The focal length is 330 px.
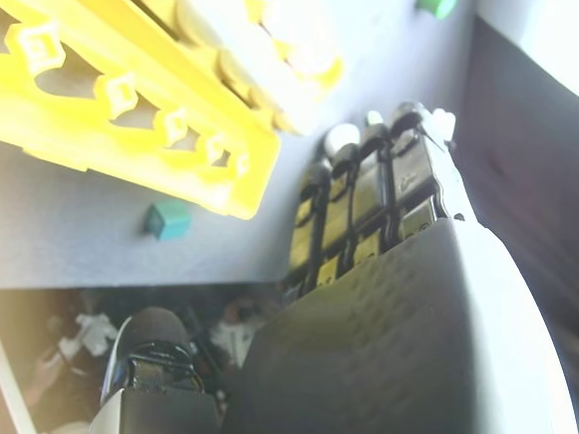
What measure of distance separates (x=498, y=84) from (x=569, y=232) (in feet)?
1.028

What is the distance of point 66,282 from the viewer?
33.9 centimetres

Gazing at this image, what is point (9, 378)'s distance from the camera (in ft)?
1.726

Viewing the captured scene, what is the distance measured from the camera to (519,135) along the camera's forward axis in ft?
1.910

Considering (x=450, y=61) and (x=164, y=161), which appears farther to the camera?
(x=450, y=61)

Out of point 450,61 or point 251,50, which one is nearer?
point 251,50

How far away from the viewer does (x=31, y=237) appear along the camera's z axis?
29.0 centimetres

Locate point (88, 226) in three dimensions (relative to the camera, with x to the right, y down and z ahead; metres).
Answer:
(-0.182, 0.009, 0.316)

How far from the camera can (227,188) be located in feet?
1.091

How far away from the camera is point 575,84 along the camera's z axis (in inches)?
14.66

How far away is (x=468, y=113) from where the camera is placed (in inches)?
25.77

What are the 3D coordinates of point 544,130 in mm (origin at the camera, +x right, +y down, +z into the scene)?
(444, -152, 535)

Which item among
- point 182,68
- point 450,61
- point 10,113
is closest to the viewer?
point 10,113

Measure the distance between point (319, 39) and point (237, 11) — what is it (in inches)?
3.09

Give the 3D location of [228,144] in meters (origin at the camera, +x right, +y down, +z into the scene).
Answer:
(-0.052, -0.063, 0.295)

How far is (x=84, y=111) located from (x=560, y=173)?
27.40 inches

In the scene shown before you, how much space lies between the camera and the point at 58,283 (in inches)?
13.18

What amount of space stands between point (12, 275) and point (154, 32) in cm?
24.4

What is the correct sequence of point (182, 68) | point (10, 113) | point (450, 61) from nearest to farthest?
point (10, 113) → point (182, 68) → point (450, 61)

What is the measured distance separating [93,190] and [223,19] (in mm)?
184

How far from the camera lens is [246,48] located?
22.8 centimetres

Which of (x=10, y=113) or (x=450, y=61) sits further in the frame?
(x=450, y=61)

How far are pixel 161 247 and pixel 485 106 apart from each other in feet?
2.046
